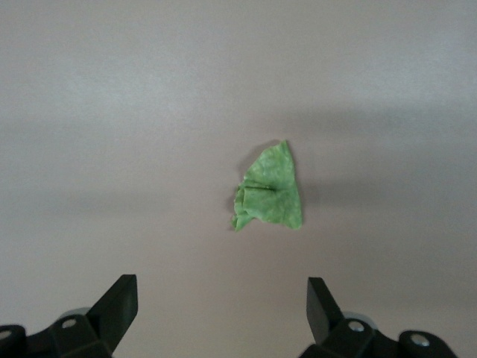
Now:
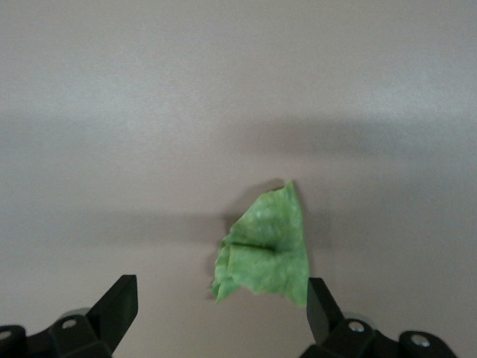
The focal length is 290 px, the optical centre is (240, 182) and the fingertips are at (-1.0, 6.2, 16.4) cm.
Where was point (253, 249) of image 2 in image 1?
[260, 190]
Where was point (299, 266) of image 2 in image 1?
[293, 200]
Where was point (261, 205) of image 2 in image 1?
[265, 157]
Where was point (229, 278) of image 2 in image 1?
[244, 212]
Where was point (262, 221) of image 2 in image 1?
[266, 168]
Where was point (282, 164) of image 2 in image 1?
[278, 131]
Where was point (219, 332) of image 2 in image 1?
[238, 253]
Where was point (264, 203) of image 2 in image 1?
[267, 155]
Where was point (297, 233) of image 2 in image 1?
[290, 176]
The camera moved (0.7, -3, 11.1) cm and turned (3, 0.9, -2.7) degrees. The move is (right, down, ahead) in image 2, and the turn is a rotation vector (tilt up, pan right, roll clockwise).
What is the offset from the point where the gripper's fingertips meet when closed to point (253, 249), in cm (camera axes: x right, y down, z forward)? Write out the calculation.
Same point in image 1: (260, 190)
Lens distortion: small
With the camera's turn undone = (260, 190) rotated by (-3, -0.9, 2.7) degrees = (255, 206)
Shift in y = 206 - 249 = -43 px
Pixels from centre = 206 - 182 = 24 px
Depth = (focal length × move down - pixels from centre × move ahead) / shift = (290 × (-3) - 24 × 11.1) / (-43) = (-870 - 266.4) / (-43) = -1136.4 / (-43) = 26.4 cm
Right of the camera = (x - centre x) × depth / focal length = (253 - 240) × 26.4 / 290 = 1.2 cm
Down from the camera = (y - centre y) × depth / focal length = (249 - 182) × 26.4 / 290 = 6.1 cm
Offset = (right, down, depth) - fingertips = (1.2, 6.1, 26.4) - (-1.0, 6.2, 16.4) = (2.2, -0.1, 10.0) cm
Between the fingers? no
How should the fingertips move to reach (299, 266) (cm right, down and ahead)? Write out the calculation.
Same point in image 1: (293, 200)
Lens distortion: small
With the camera's turn undone = (293, 200) rotated by (-3, -0.9, 2.7) degrees = (287, 218)
Shift in y = 218 - 266 = -48 px
Pixels from centre = 218 - 182 = 36 px
Depth = (focal length × move down - pixels from centre × move ahead) / shift = (290 × (-3) - 36 × 11.1) / (-48) = (-870 - 399.6) / (-48) = -1269.6 / (-48) = 26.4 cm
Right of the camera = (x - centre x) × depth / focal length = (299 - 240) × 26.4 / 290 = 5.4 cm
Down from the camera = (y - centre y) × depth / focal length = (266 - 182) × 26.4 / 290 = 7.6 cm
Offset = (right, down, depth) - fingertips = (5.4, 7.6, 26.4) - (-1.0, 6.2, 16.4) = (6.4, 1.4, 10.0) cm
Between the fingers? no
